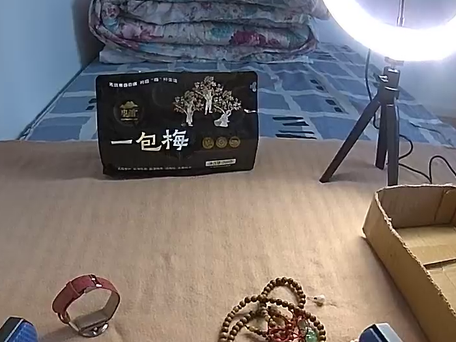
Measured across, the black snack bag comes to 152 millimeters.
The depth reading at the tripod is 510 millimeters.
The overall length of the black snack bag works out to 234 millimeters.
